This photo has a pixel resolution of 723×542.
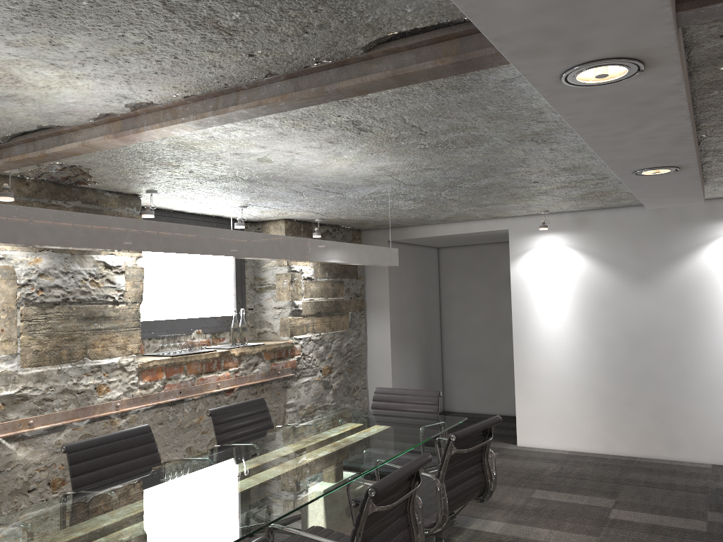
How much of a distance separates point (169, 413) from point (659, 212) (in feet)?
13.8

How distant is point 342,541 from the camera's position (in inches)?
100

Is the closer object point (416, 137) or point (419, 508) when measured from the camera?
point (419, 508)

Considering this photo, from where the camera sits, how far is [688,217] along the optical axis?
5178 millimetres

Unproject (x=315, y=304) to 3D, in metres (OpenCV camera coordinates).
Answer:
(-0.43, 0.31, 5.82)

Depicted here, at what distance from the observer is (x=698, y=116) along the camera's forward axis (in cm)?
259

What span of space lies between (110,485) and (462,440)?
1.53 meters

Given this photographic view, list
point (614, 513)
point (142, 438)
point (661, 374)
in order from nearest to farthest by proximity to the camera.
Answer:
point (142, 438) → point (614, 513) → point (661, 374)

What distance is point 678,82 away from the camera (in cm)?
173

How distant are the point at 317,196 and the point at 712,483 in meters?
3.55

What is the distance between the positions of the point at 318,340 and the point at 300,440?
2.63 metres

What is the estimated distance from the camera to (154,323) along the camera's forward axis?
4632 mm

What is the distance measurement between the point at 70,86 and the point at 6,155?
945 millimetres

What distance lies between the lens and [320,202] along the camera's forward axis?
464 cm

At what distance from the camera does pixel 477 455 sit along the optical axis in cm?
308

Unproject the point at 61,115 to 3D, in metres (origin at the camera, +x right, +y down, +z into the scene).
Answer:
(-1.11, -0.58, 2.32)

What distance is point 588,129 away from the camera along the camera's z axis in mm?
2216

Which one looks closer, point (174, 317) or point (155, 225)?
point (155, 225)

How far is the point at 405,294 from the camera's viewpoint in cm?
689

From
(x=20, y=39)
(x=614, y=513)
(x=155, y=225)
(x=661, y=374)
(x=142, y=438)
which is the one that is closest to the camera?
(x=20, y=39)

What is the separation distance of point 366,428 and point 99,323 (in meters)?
1.75

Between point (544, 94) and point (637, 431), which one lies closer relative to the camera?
point (544, 94)

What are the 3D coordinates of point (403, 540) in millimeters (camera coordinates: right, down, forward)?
(158, 1018, 2361)
